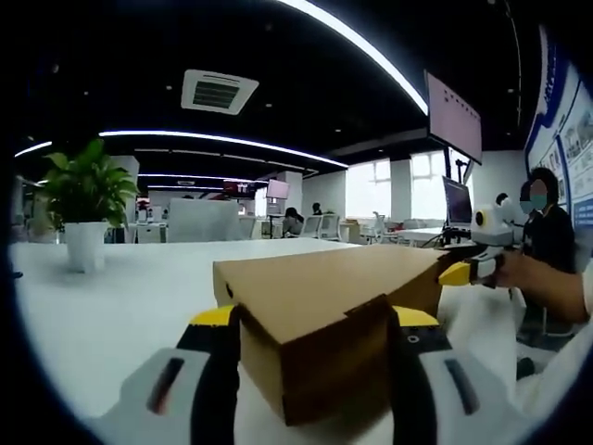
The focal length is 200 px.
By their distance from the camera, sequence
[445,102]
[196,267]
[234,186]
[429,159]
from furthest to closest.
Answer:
[429,159]
[234,186]
[445,102]
[196,267]

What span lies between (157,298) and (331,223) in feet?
12.218

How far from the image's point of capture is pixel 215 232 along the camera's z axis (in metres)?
1.058

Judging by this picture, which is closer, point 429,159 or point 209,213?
point 209,213

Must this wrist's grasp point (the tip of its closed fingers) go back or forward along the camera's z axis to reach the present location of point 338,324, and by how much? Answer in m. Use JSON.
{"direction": "back", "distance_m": 0.031}

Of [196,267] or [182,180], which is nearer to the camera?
[196,267]

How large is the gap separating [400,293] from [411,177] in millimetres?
5263

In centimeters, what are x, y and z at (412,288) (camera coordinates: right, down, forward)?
(9.0, 5.6, 14.9)

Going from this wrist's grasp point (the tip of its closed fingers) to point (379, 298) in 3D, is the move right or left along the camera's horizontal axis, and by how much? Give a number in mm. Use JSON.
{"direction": "right", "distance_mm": 48}

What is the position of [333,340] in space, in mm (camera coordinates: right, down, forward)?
(12, 62, 91)

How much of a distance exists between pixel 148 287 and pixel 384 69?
2581 millimetres

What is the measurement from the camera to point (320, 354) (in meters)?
0.086

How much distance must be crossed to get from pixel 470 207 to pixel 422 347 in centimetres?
121.6

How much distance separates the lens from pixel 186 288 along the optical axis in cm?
31.7

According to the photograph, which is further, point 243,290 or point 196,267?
point 196,267

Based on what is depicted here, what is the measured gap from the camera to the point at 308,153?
4.897m

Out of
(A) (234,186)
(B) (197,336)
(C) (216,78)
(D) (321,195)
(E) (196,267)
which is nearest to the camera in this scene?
(B) (197,336)

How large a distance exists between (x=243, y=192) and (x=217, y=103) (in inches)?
68.24

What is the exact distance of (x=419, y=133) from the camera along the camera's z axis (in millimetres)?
3542

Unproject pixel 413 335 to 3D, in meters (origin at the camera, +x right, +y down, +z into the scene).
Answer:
(0.049, 0.052, 0.072)

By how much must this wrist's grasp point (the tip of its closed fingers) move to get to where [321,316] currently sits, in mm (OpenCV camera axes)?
(8, -1, -27)

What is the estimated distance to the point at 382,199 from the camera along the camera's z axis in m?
5.208

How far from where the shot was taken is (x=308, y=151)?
491.4cm

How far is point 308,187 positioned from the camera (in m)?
6.815

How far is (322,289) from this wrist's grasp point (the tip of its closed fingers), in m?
0.015

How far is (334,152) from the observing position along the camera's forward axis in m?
5.164

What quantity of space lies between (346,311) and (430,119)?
909 mm
